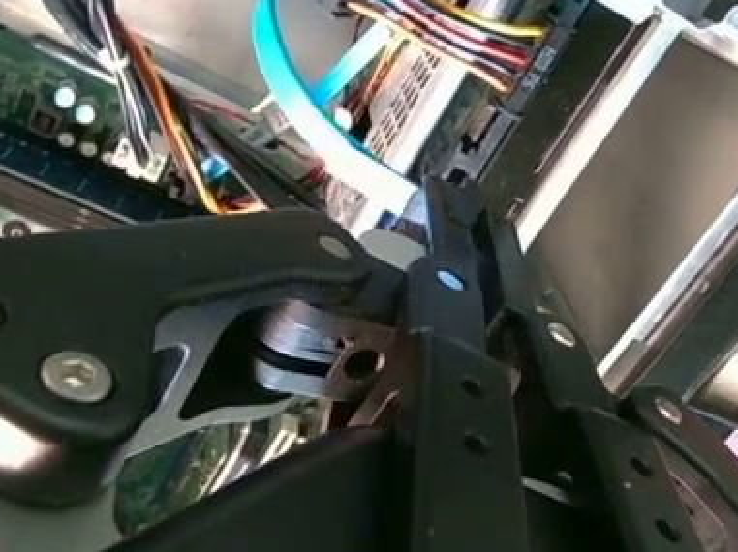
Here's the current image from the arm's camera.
the surface at (587, 295) or the surface at (553, 423) nearer to camera
Use a full sentence. Answer: When the surface at (587, 295) and the surface at (553, 423) are compared by distance to the camera, the closer is the surface at (553, 423).
Distance between the surface at (566, 221) and the surface at (241, 531) please
Answer in m. Use a full sentence. Answer: The 3D distance between the surface at (566, 221) and the surface at (241, 531) comes to 0.270 m.
What depth does the camera see the surface at (456, 498) at? Answer in m. Tell me briefly. Answer: The depth of the surface at (456, 498) is 0.074 m.
Which sits further from the lens, the surface at (682, 413) or the surface at (721, 169)? Use a full sentence. Answer: Out of the surface at (721, 169) and the surface at (682, 413), the one further from the camera is the surface at (721, 169).
What's the depth of the surface at (241, 531) in this frame? Answer in m. Tell me briefly. Answer: The surface at (241, 531) is at a depth of 0.069 m.
Range to the surface at (566, 221)? Answer in m. Use a full sentence. Answer: From the viewpoint of this photo, the surface at (566, 221) is 0.317 m away.
How much distance lies between the surface at (682, 413) and the surface at (553, 423), point to point? Answer in m. Use a full sentence. Answer: The surface at (682, 413) and the surface at (553, 423) are 0.028 m apart.
